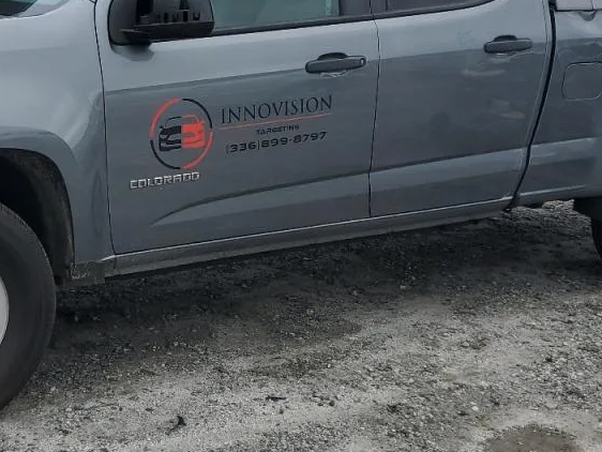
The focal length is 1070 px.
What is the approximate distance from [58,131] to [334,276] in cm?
241

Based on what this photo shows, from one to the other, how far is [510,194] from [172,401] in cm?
203

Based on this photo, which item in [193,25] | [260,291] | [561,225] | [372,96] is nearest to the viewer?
[193,25]

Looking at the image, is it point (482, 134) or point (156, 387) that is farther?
point (482, 134)

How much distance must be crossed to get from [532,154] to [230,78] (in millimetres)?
1781

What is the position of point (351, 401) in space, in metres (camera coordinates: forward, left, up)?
(4.16, -0.19, -0.66)

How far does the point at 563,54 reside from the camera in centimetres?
519

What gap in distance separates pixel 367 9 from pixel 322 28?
282 millimetres

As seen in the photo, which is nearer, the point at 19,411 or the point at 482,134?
the point at 19,411

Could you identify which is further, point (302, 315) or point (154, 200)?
point (302, 315)

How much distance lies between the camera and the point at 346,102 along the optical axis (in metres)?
4.43

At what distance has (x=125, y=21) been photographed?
12.5ft

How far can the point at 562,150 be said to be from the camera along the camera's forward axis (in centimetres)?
531

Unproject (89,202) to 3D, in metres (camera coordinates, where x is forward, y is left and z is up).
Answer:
(3.79, 0.76, 0.08)

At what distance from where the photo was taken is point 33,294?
3.64 metres

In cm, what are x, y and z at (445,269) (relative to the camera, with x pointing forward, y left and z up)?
(602, -78, -23)

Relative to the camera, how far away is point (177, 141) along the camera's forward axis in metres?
3.96

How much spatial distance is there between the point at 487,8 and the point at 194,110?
5.53ft

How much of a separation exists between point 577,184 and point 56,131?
2.82 metres

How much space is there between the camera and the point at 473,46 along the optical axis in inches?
191

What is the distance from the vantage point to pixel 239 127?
411 centimetres

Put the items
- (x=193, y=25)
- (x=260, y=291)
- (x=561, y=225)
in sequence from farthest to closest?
1. (x=561, y=225)
2. (x=260, y=291)
3. (x=193, y=25)

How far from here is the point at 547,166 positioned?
5.28m
